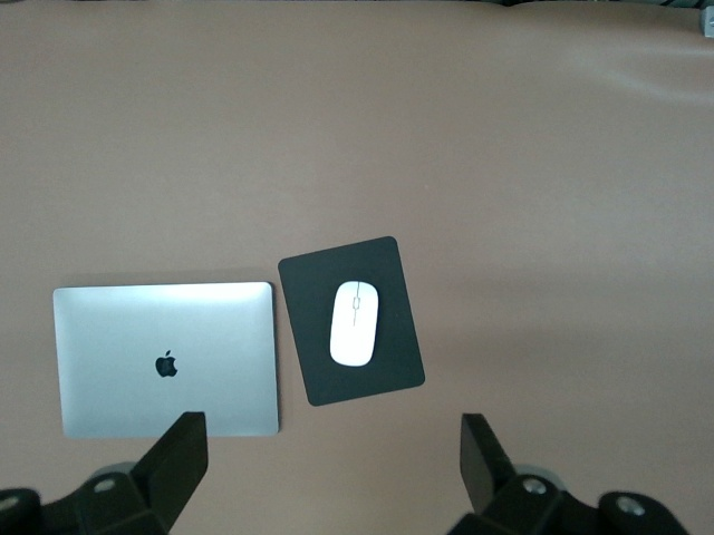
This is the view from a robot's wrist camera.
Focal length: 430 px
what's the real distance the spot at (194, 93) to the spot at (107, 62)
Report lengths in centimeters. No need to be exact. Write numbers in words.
twelve centimetres

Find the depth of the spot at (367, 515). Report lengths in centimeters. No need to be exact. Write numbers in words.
sixty centimetres

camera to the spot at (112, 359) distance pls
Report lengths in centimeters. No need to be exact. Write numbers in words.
fifty-nine centimetres

